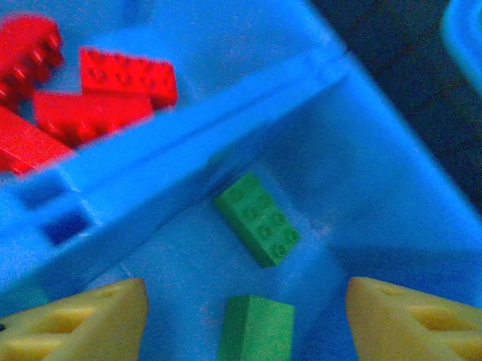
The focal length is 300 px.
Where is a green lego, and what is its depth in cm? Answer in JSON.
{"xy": [268, 235], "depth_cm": 20.8}
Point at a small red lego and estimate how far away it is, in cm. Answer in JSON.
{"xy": [27, 150], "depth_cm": 14.7}
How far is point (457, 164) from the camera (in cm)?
20.3
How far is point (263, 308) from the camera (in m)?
0.172
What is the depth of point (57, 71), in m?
0.202
